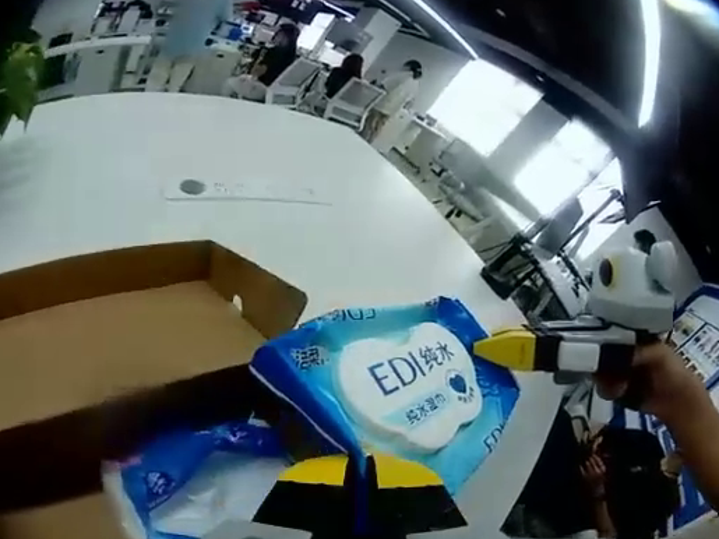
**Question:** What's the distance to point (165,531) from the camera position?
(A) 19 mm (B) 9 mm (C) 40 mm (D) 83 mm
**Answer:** (D) 83 mm

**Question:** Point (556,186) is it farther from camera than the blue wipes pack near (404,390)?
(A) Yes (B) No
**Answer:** (A) Yes

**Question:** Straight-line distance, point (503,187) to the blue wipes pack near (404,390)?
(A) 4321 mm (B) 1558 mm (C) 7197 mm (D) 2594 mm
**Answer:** (A) 4321 mm

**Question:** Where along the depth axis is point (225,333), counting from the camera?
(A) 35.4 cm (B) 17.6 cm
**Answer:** (B) 17.6 cm

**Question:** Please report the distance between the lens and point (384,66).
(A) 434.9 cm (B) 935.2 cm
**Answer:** (A) 434.9 cm

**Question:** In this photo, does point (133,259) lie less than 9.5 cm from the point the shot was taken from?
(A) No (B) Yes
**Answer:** (A) No

